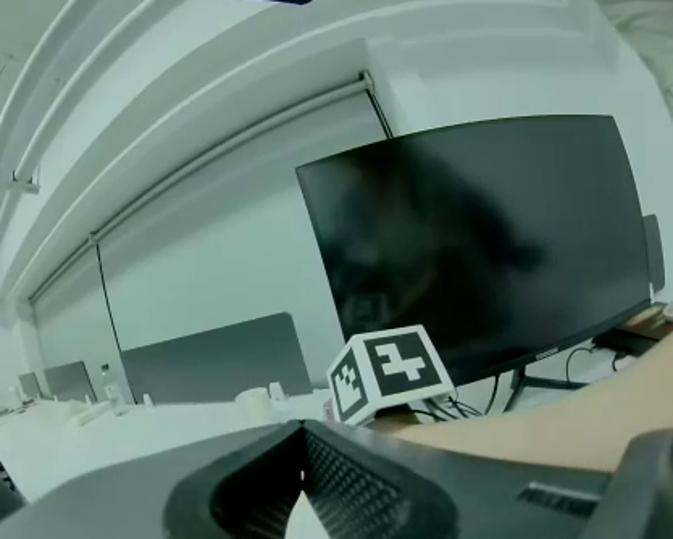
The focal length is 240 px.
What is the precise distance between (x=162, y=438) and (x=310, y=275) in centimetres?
71.7

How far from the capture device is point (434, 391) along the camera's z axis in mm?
169

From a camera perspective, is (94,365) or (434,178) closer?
(434,178)

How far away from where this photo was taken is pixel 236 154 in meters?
0.935

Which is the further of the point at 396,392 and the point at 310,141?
the point at 310,141

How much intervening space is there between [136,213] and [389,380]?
143.6 centimetres

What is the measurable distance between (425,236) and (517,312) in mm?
171

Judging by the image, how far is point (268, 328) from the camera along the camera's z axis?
65.5cm

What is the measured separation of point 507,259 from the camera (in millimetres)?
309

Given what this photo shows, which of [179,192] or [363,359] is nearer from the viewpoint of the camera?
[363,359]

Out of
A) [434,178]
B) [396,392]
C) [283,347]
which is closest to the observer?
[396,392]

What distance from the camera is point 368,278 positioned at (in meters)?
0.320

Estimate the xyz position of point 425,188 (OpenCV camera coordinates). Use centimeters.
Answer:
(11.7, -10.7, 31.2)

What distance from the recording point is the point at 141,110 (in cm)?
66.2

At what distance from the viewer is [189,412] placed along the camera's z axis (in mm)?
639

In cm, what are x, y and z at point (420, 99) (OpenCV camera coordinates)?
(25.1, -49.0, 63.4)

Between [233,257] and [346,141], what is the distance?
0.625 m

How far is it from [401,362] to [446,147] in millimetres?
285

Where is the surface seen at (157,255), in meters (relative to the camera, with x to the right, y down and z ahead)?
(-0.866, -0.087, 0.998)

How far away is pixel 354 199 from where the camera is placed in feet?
1.036

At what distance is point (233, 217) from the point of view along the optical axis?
0.933m

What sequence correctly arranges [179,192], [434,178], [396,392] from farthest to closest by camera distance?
[179,192] → [434,178] → [396,392]

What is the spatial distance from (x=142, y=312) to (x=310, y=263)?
0.953m
